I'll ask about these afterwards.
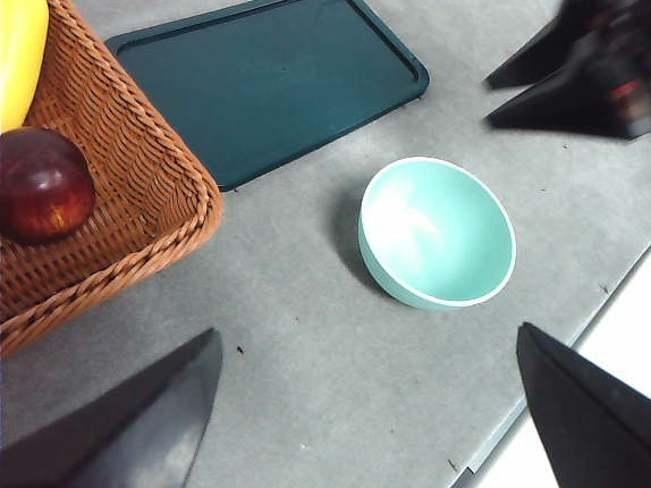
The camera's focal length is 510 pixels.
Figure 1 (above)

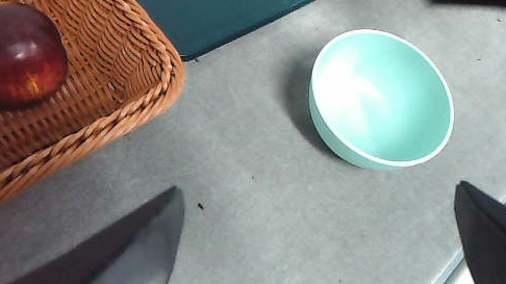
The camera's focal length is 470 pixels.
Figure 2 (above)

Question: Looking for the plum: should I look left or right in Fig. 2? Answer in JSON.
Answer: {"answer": "left"}

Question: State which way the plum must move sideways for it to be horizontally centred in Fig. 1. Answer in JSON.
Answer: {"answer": "right"}

